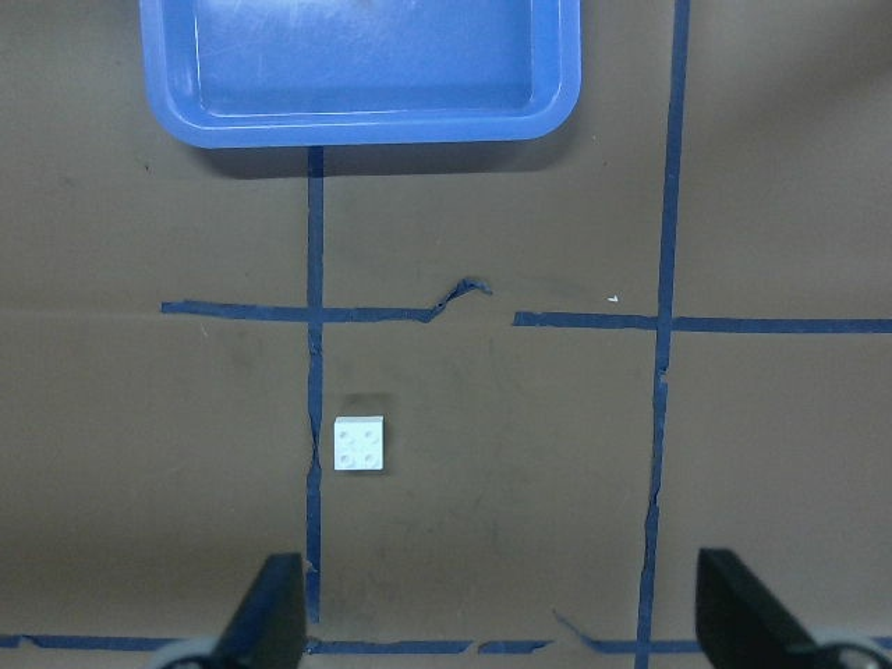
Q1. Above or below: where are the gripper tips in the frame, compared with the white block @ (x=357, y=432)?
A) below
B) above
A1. A

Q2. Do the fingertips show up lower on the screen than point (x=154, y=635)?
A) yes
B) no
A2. B

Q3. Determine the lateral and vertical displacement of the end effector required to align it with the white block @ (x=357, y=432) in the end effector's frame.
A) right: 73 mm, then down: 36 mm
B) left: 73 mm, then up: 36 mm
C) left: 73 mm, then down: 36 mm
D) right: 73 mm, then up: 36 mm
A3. C

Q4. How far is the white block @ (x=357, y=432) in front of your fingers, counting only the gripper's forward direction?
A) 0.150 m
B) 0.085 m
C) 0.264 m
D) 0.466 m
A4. C

